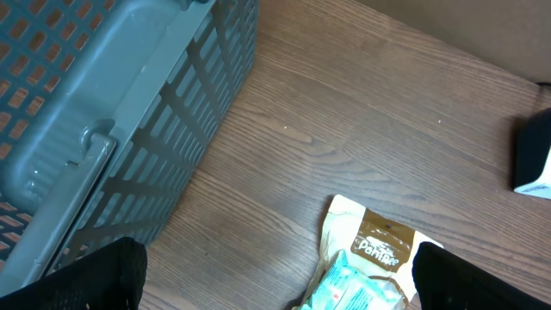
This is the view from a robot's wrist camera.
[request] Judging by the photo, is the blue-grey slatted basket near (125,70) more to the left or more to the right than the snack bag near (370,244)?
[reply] Left.
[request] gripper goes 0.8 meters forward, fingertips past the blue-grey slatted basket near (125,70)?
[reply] Yep.
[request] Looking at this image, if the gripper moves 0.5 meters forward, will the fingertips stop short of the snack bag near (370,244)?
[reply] Nope.
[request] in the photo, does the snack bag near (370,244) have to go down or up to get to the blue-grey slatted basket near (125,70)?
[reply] Up.
